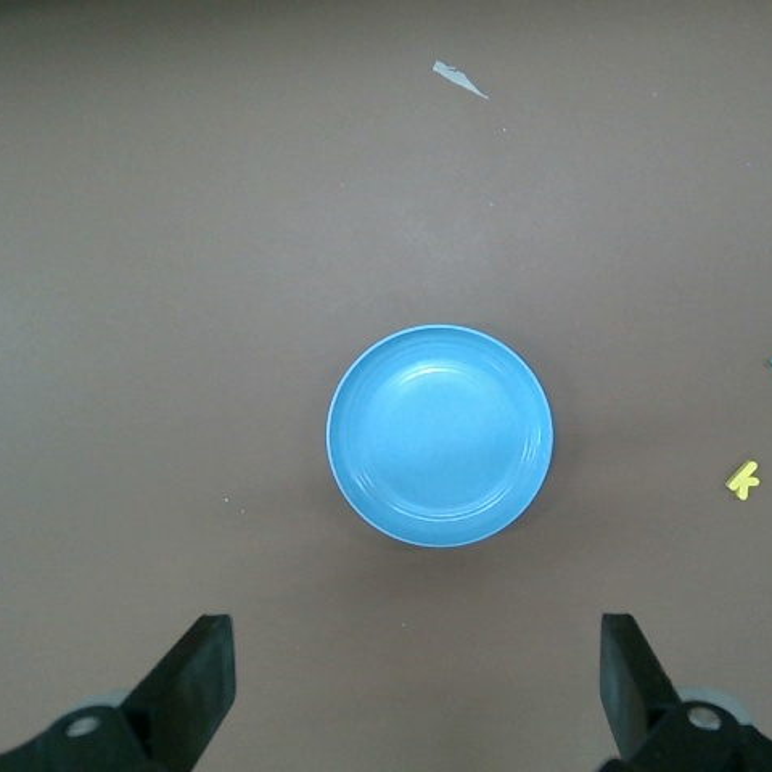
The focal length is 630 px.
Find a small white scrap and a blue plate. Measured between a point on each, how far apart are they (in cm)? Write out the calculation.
Small white scrap: pixel (451, 73), depth ≈ 53.7 cm
Blue plate: pixel (441, 425), depth ≈ 56.1 cm
Offset in the image plane ≈ 30.6 cm
Depth offset = 56.1 − 53.7 = 2.4 cm
Straight-line distance = √(offset in the image plane² + depth offset²) = √(30.6² + 2.4²) = 30.7 cm
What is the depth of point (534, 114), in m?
0.54
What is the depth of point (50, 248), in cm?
54.7
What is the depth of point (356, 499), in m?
0.55
